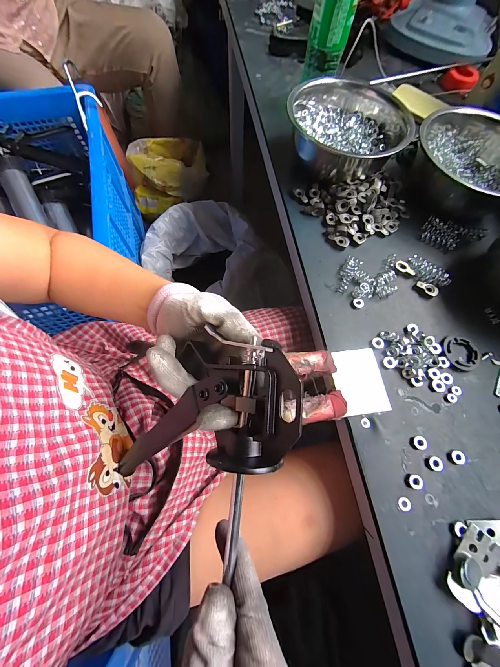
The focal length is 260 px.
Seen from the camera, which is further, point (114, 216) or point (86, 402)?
point (114, 216)

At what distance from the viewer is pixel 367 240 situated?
38.8 centimetres

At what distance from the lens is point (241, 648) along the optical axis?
0.142 m

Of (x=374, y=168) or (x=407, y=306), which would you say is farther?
(x=374, y=168)

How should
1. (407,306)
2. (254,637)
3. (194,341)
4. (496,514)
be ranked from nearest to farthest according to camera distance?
(254,637) < (194,341) < (496,514) < (407,306)

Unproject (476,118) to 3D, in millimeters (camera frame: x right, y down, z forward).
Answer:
(337, -319, 392)

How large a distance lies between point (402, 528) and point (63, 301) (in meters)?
0.444

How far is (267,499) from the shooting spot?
1.048 ft

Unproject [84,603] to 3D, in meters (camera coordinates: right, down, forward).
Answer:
(-0.120, 0.196, 0.191)

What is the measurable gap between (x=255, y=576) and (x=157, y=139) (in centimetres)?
121.1

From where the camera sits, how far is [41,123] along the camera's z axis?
64.8 centimetres

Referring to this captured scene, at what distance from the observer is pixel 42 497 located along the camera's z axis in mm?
166

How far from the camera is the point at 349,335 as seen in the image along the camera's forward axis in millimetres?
331

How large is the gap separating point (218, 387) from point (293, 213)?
330mm

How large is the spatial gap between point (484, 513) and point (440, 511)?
0.144ft

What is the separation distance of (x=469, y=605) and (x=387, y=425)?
0.509 feet

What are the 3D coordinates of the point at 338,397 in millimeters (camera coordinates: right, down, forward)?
(93, 67, 275)

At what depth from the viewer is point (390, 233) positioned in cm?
39.4

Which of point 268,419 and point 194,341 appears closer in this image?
point 268,419

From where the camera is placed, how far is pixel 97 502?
0.207 metres

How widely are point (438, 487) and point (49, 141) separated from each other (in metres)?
1.058

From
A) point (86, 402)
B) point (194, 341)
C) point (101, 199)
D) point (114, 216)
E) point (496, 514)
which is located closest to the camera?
point (194, 341)

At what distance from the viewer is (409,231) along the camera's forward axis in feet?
1.319
